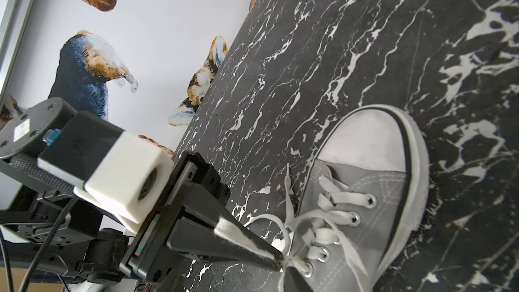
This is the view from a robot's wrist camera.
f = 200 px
(1) alignment move for the shoe at (368, 177)? (Unit: metres) Return JSON. Count left and up as positive.
Solution: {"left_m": -0.093, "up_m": 0.012}
(2) Would the gripper still be short of the shoe at (368, 177) after advancing 0.03 m in the direction it points? Return JSON.
Solution: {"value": true}
